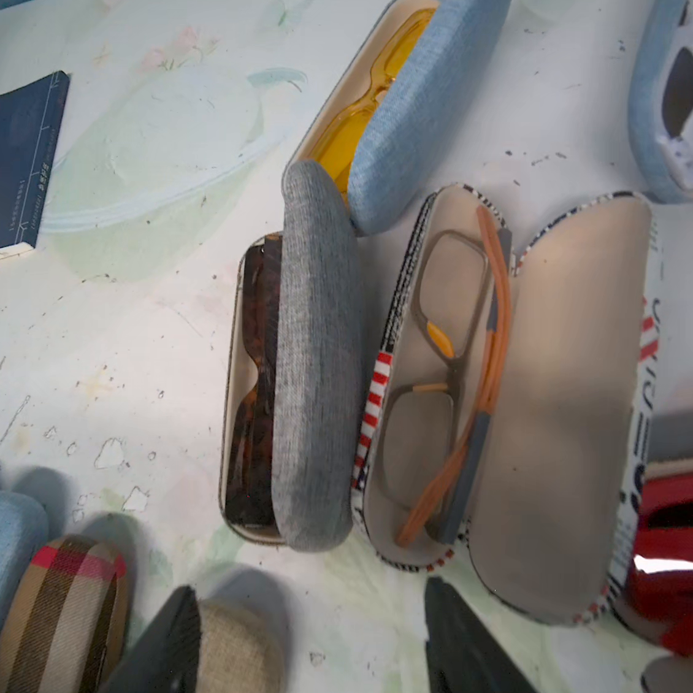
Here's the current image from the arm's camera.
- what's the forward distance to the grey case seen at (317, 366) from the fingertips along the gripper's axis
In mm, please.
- Around 74mm
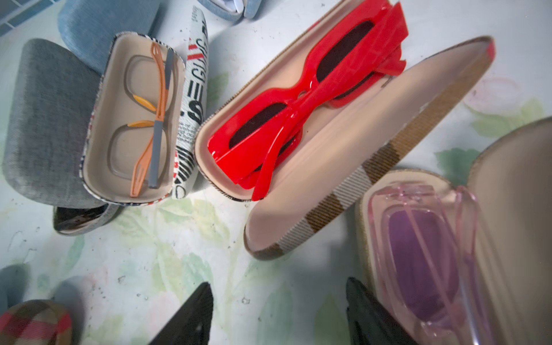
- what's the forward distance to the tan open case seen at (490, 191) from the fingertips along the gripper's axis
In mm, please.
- Around 37mm
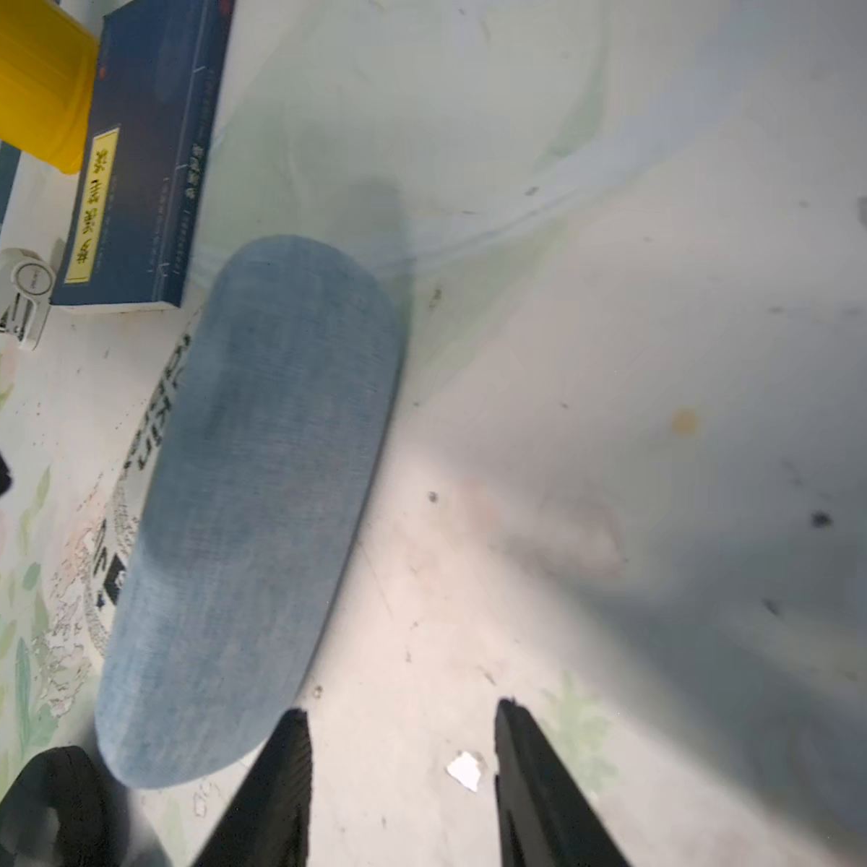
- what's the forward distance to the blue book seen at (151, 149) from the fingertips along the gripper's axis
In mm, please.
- Around 255mm
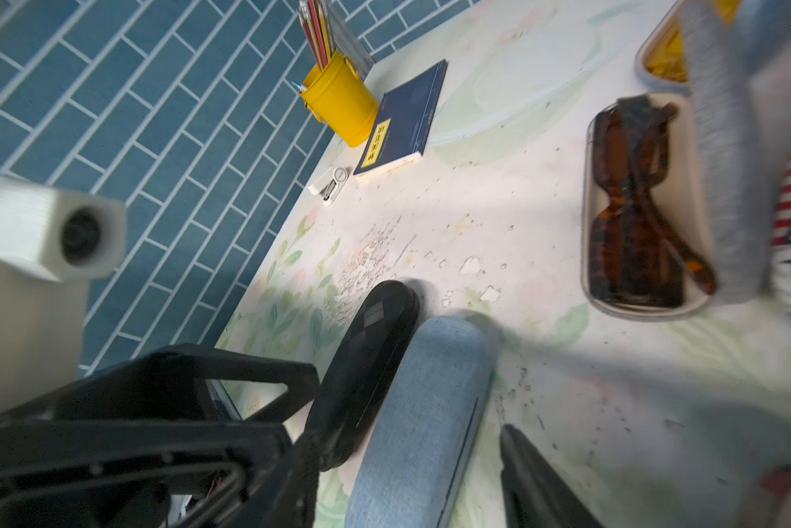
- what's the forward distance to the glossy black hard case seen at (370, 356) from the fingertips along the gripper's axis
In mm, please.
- Around 130mm
